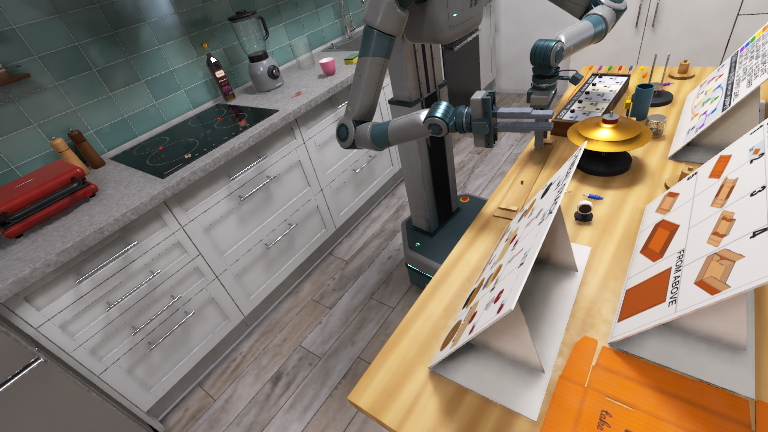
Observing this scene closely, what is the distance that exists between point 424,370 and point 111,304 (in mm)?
1161

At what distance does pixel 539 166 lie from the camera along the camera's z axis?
110.1cm

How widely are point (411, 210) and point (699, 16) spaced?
2005mm

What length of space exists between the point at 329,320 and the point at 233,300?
466 millimetres

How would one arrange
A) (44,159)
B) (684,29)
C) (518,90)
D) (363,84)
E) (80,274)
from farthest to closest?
(518,90)
(684,29)
(44,159)
(80,274)
(363,84)

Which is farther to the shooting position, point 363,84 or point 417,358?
point 363,84

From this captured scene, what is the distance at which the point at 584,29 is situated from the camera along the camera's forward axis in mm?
1025

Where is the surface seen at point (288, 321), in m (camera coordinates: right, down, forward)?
(-0.491, 0.542, 1.898)

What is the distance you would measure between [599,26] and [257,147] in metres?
1.318

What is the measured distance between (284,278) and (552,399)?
1544mm

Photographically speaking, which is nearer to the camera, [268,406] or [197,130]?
[268,406]

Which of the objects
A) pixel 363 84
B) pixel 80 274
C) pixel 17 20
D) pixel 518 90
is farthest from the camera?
pixel 518 90

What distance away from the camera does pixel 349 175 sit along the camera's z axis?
215.0cm

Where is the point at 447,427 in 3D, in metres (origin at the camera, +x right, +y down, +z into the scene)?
(0.103, 0.344, 0.601)

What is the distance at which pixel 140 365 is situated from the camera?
1432 millimetres

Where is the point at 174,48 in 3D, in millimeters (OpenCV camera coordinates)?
(-1012, -809, 1783)

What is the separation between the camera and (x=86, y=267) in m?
1.213

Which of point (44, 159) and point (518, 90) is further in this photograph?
point (518, 90)

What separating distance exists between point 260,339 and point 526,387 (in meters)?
1.528

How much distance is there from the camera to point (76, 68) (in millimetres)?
1512

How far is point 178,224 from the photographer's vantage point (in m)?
1.415

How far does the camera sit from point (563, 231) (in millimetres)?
740

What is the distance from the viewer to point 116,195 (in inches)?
52.54
